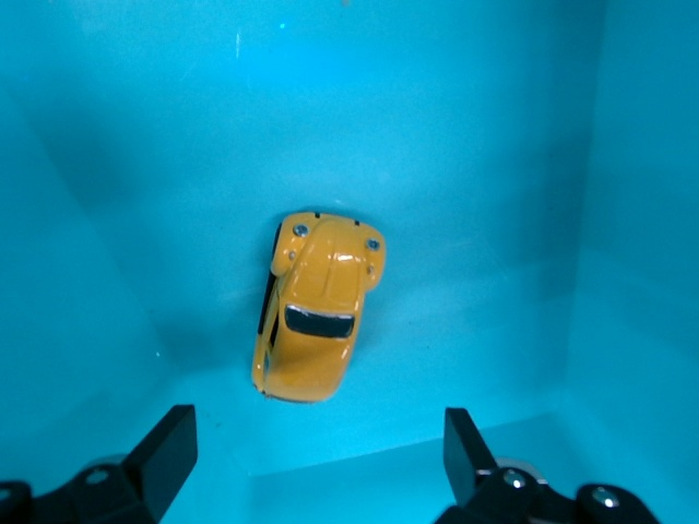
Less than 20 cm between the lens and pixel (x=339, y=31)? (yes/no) yes
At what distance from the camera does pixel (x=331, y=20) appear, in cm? roughly 14.9 cm
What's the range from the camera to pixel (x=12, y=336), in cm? roughly 13.2 cm
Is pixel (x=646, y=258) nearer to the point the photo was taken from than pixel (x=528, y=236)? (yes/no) yes
